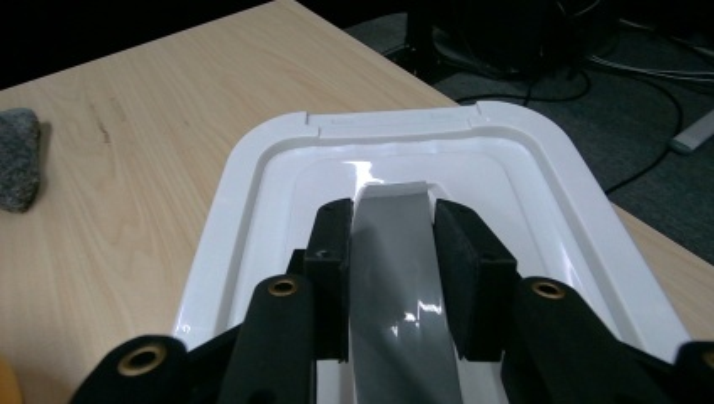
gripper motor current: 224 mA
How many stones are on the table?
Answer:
There's one stone on the table.
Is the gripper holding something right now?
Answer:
Yes, a grey object.
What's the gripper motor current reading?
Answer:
224 mA
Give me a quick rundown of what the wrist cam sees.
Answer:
Black gripper fingers are closed around a shiny grey strip-like object, over a white plastic lid or tray on a light wood table. There's a grey stone off to the left and a bit of something orange at the lower left edge. Past the table it's dark floor with some cables.
Tell me the distance from the viewpoint to the point at [421, 312]. [inches]
Answer:
3.2
